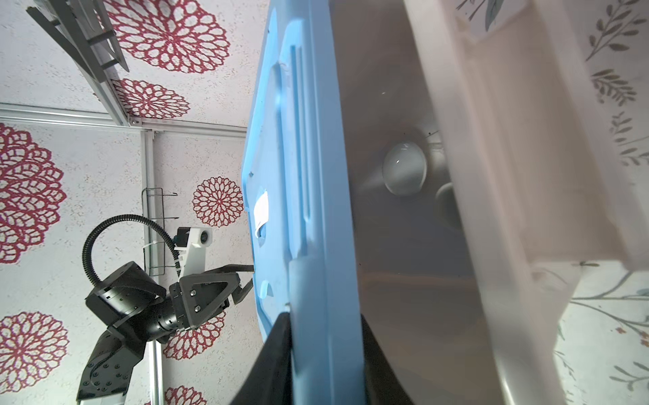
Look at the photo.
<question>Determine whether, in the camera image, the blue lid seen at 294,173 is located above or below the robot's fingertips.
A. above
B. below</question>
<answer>A.</answer>
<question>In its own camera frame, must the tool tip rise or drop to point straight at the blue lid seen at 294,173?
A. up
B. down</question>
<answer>A.</answer>
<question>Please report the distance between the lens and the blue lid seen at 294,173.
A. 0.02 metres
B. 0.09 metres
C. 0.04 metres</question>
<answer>B.</answer>
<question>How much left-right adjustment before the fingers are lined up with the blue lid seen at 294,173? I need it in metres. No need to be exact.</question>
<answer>0.01 metres left</answer>
